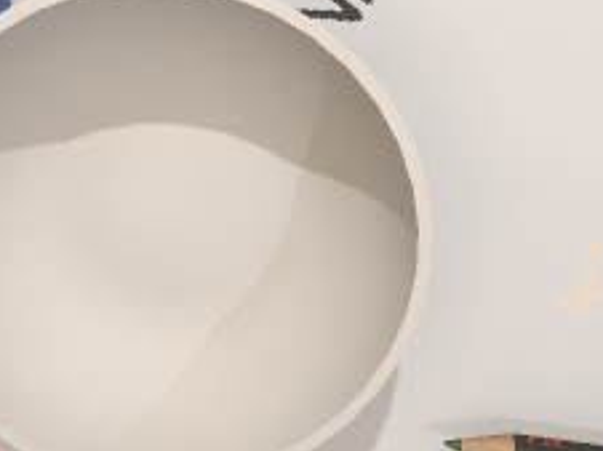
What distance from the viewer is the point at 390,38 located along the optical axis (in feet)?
0.730

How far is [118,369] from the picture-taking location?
0.233 metres

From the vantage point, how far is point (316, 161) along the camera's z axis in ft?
0.733

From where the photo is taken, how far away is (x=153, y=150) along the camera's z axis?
224 millimetres

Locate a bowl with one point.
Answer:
(158, 230)

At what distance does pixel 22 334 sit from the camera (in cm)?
22.6
